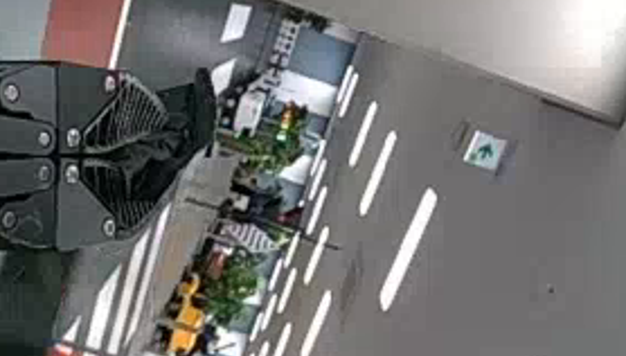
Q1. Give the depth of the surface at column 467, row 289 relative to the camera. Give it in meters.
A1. 3.269 meters or so.

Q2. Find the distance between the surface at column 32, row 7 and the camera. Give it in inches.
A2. It's about 77.0 inches away.

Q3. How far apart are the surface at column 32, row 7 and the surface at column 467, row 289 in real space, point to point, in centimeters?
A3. It comes to 291.3 centimeters.

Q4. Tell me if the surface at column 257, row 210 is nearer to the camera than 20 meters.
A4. yes

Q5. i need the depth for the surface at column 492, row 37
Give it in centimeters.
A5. It's roughly 215.3 centimeters from the lens.

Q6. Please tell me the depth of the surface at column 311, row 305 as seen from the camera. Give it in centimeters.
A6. Around 742.4 centimeters.

